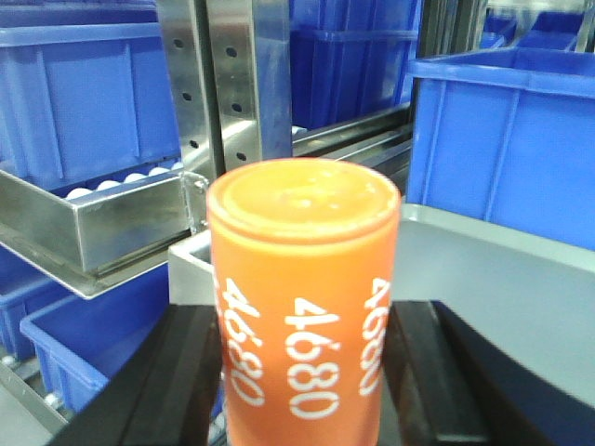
Which is closer to the camera if you compare point (390, 366) and the shelf levels located at (128, 222)?
Answer:
Point (390, 366) is closest.
Checking: how far is point (293, 372) from my camera right now?
Answer:
Roughly 10 cm from the viewpoint.
Can you tell how far the orange capacitor located at (302, 233) is from the camera?
Answer:
Depth: 9 cm.
What is the direct line distance between the shelf levels located at (128, 222) and the orange capacitor located at (302, 233)?
Answer:
Somewhere around 43 cm.
point (186, 111) further than 27 cm from cam
True or false?
Answer:
true
is point (419, 160) behind point (233, 342) depth-wise
True or false?
Answer:
true
